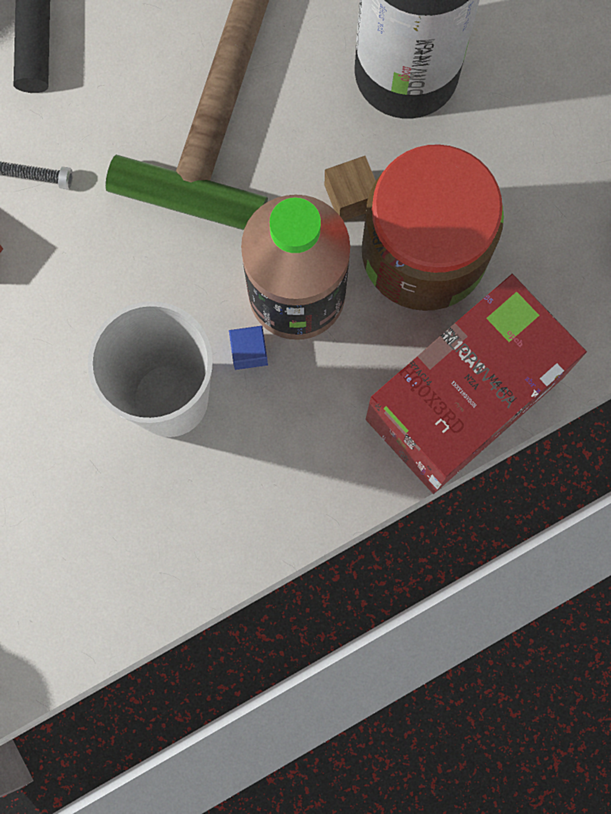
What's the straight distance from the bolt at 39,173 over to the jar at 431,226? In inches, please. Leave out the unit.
11.3
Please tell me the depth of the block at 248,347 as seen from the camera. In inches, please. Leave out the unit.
34.1
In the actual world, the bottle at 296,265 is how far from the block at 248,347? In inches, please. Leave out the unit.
4.3
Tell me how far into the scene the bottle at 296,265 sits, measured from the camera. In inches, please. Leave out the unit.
30.4
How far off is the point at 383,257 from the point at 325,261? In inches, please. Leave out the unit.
2.3
